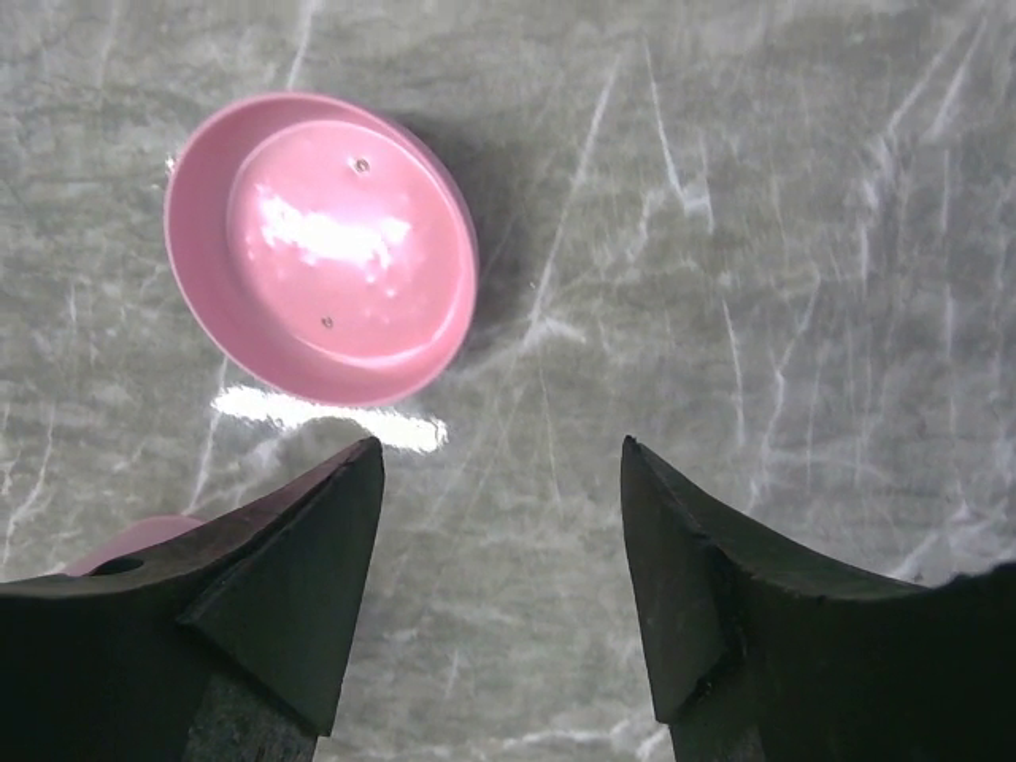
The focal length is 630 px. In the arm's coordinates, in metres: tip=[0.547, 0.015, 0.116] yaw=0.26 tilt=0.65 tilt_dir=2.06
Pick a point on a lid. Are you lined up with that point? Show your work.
Lid: pixel (326, 245)
Where the gripper would land if lowered straight down: (551, 364)
Gap right in the picture: about -0.084 m
Gap up in the picture: about 0.046 m
Picture right, in the arm's axes = (cos(yaw), sin(yaw)) = (cos(0.26), sin(0.26)) = (0.966, 0.257)
Picture up, in the arm's axes = (-sin(yaw), cos(yaw)) = (-0.257, 0.966)
Move = gap right * picture right + gap up * picture up = -0.084 * (0.966, 0.257) + 0.046 * (-0.257, 0.966) = (-0.093, 0.023) m
Goal = tip + move = (0.547, 0.015) + (-0.093, 0.023) = (0.454, 0.038) m
Distance to move = sqrt((-0.093)^2 + 0.023^2) = 0.096 m
Lined up (within 0.02 m)? 0.096 >= 0.02, so no
